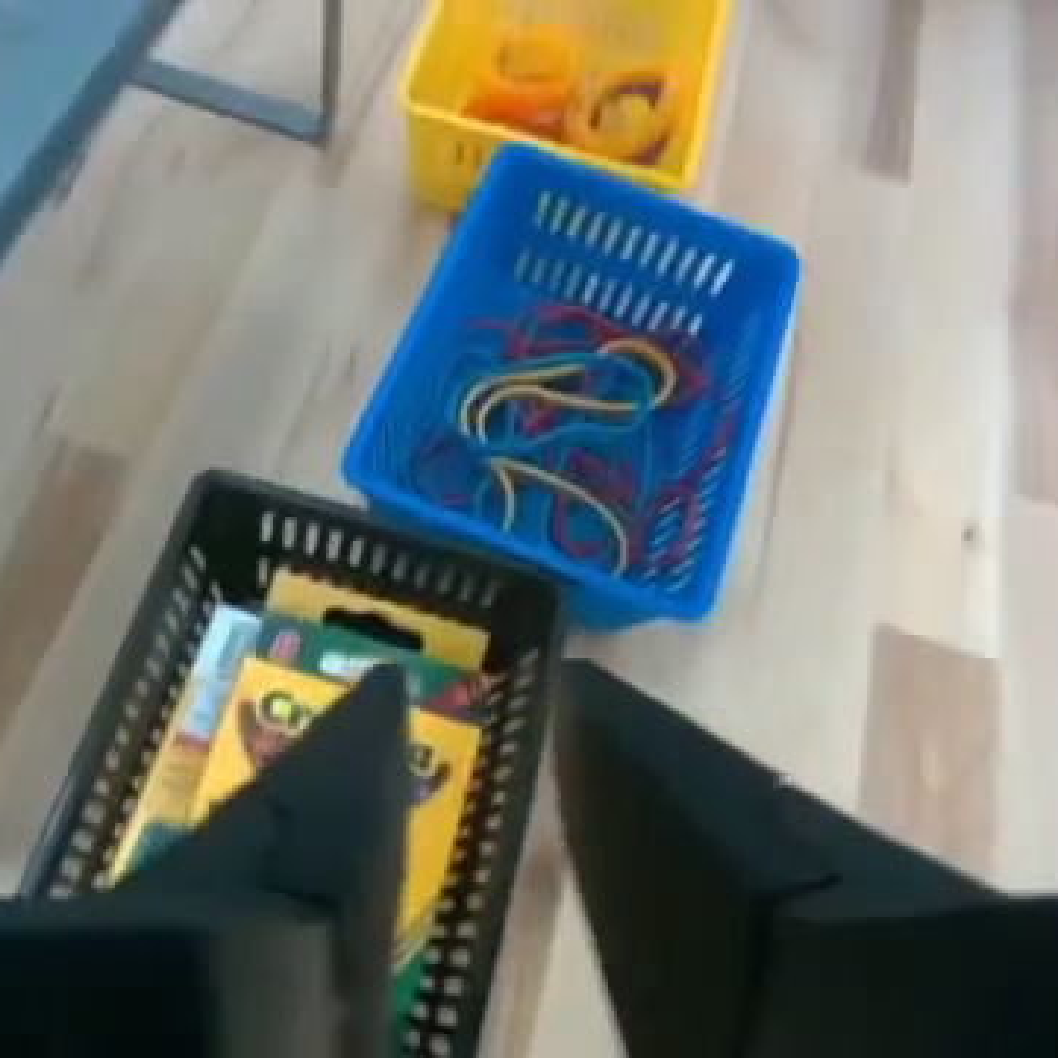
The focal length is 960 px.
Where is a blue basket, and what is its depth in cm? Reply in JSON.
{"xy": [577, 239], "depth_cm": 35.6}
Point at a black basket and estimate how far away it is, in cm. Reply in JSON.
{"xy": [257, 530], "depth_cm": 28.5}
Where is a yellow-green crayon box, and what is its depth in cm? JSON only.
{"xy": [274, 703], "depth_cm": 27.2}
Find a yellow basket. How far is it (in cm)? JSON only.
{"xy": [451, 166], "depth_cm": 36.7}
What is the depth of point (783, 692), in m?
0.322
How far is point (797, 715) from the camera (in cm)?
31.9
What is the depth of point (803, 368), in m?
0.384
